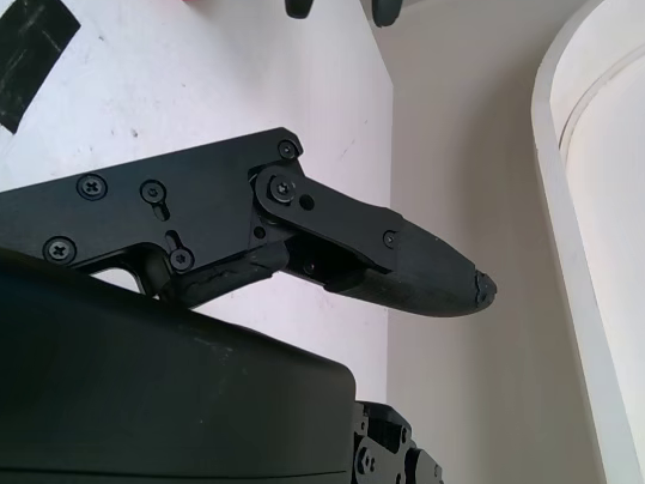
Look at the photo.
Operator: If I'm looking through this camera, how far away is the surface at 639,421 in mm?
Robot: 649 mm.
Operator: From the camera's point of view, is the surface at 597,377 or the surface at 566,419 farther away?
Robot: The surface at 566,419.
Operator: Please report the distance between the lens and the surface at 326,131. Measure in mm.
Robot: 573 mm.
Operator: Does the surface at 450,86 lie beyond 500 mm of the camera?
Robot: Yes.
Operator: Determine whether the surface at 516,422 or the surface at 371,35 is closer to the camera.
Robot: The surface at 516,422.
